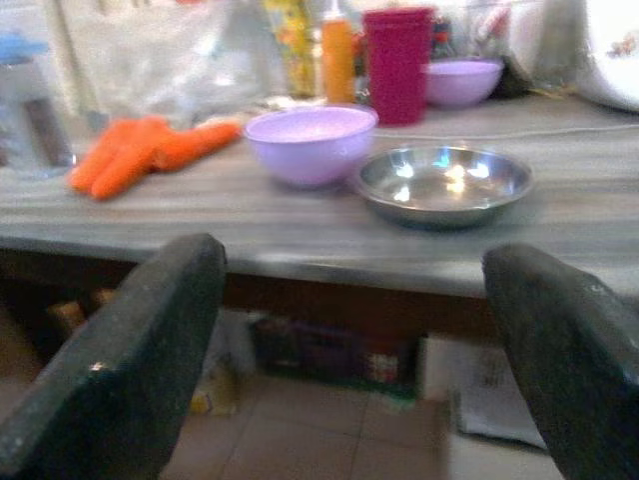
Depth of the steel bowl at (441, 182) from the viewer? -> 39.6 centimeters, roughly.
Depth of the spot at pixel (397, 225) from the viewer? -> 35.5 centimeters, roughly.
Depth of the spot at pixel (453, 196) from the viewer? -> 38.3 centimeters, roughly.
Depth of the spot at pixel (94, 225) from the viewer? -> 40.6 centimeters, roughly.
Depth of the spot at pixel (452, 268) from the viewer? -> 30.0 centimeters, roughly.
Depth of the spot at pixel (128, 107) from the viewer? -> 73.0 centimeters, roughly.
